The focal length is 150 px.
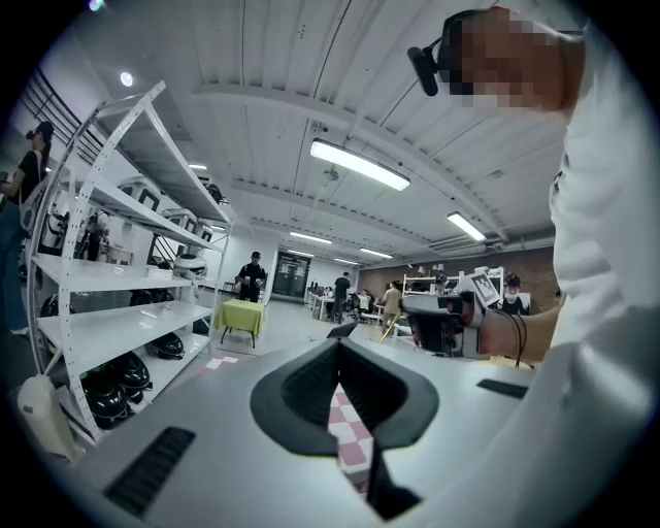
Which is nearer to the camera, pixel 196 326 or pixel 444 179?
pixel 444 179

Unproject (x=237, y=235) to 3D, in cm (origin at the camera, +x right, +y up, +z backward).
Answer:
(-321.2, 93.7, -477.3)

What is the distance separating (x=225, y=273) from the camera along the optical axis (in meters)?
4.689

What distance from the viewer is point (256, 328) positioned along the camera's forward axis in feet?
7.184

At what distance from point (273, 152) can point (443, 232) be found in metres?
3.951

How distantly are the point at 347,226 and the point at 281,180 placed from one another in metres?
2.113

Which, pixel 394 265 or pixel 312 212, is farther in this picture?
pixel 394 265

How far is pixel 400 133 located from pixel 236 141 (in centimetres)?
211.1

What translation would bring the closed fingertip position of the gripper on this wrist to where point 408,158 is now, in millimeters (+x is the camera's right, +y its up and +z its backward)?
(826, 1202, -1304)

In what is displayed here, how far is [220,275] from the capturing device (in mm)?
1916

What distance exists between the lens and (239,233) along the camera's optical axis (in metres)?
4.790

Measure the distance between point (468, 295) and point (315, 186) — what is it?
2848mm

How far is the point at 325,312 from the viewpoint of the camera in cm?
512.5

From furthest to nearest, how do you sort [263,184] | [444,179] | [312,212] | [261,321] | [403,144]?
[312,212] > [263,184] > [261,321] > [444,179] > [403,144]

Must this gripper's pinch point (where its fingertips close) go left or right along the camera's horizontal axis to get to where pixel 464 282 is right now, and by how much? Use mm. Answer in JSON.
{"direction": "right", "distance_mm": 239}

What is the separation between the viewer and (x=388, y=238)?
4411 millimetres

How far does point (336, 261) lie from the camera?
17.767 ft

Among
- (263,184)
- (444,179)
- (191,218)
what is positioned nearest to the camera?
(191,218)

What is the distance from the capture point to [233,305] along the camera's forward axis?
7.145 feet

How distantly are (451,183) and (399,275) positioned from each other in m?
3.549

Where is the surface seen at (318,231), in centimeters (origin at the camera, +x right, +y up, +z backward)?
(-43.9, 97.5, -470.5)

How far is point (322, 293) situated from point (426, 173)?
13.996ft

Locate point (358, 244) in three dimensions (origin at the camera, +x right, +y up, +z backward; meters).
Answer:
(0.814, 0.576, -4.831)

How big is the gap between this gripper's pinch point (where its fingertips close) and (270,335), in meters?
3.408

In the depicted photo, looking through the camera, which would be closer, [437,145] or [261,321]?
[437,145]

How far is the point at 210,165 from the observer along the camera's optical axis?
175.6 cm

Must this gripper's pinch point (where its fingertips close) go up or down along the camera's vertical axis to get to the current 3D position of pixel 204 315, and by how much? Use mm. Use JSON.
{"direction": "down", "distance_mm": 589}
